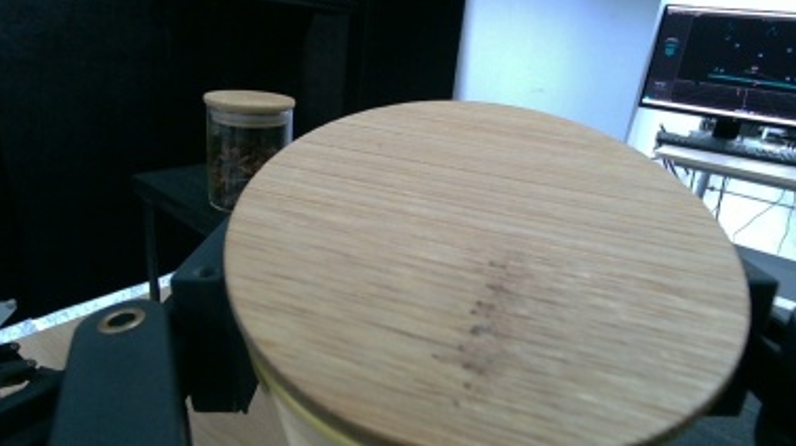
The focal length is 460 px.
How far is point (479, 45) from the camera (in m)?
1.866
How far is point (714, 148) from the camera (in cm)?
145.6
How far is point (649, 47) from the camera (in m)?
1.585
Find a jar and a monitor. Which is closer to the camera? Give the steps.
Jar: pixel (249, 114), depth: about 33.1 cm
Monitor: pixel (748, 66), depth: about 151.0 cm
Comparison: 33.1 < 151.0
Closer to the camera: jar
